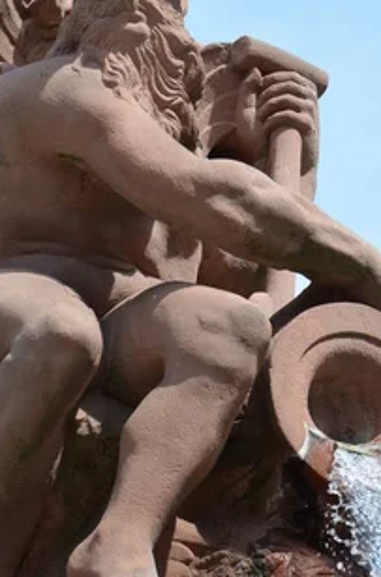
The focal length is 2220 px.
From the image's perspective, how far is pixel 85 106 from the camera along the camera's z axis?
583 cm

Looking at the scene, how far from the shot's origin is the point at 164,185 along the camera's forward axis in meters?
5.81

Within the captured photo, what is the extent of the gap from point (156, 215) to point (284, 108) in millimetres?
1095

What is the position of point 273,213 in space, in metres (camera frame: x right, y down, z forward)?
(0.22, -0.20, 5.94)

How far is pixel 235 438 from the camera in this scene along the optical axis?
5981 millimetres

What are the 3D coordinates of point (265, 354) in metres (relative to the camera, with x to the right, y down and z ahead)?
(0.20, 0.17, 5.83)

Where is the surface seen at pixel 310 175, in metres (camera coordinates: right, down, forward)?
(0.37, -0.35, 6.92)

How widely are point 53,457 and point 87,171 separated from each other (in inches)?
32.2

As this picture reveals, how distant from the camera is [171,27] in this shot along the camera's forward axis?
6090 millimetres

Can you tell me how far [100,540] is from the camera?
5.38 metres

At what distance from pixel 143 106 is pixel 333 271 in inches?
27.4

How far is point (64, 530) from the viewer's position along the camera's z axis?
5.86 m

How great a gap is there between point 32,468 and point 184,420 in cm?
42

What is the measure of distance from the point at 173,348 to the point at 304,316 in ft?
1.60

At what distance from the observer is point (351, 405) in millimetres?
6128

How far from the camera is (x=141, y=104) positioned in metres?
5.97

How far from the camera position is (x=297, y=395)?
5.89 metres

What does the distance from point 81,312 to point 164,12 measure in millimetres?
951
